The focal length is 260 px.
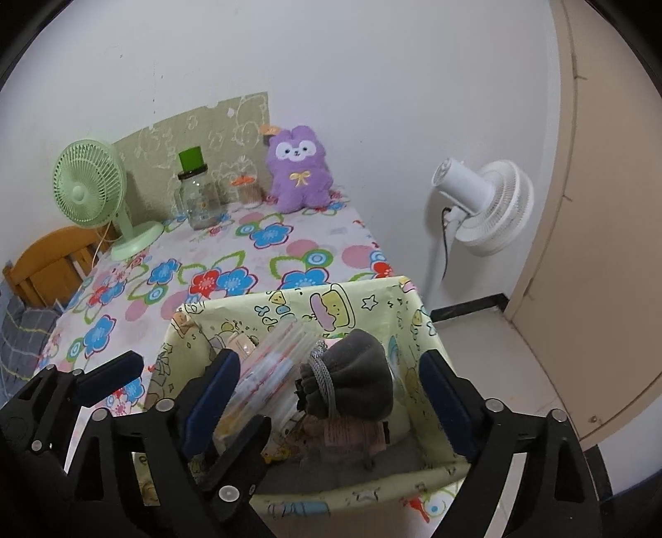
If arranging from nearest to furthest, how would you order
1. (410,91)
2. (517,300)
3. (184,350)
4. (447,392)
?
(447,392)
(184,350)
(410,91)
(517,300)

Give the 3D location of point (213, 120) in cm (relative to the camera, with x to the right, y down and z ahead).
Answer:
(-28.7, -40.5, 48.9)

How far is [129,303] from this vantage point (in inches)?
13.62

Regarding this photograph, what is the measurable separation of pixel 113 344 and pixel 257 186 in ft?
1.501

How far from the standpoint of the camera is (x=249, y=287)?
353 millimetres

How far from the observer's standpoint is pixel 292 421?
15.0 centimetres

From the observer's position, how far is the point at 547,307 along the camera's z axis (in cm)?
82.6

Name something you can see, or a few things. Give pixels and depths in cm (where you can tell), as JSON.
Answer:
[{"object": "fabric bin", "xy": [375, 296], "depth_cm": 19.9}, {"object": "grey drawstring pouch", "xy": [356, 375], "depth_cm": 13.5}, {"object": "clear zip bag", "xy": [269, 368]}]

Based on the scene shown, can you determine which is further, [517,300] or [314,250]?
[517,300]

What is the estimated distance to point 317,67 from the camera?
450 mm

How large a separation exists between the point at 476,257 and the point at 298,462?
3.349 feet

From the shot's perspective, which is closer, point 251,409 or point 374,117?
point 251,409

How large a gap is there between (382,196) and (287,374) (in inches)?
25.80

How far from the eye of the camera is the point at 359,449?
139 mm

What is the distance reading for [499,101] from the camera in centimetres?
51.6

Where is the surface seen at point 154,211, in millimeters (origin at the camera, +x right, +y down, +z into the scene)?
(-507, -211, 594)

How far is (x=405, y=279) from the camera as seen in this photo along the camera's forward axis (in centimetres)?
19.5

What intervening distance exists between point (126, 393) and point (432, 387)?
0.330 meters
